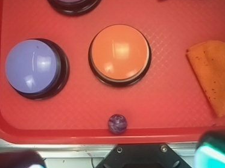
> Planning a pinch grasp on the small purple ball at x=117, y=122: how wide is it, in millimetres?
25
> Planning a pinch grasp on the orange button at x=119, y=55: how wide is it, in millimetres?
77
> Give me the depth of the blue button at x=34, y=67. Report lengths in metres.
0.250
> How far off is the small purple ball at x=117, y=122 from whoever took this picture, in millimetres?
260
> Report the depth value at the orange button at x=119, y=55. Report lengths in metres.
0.250
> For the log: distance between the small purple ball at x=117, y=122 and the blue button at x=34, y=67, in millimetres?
127
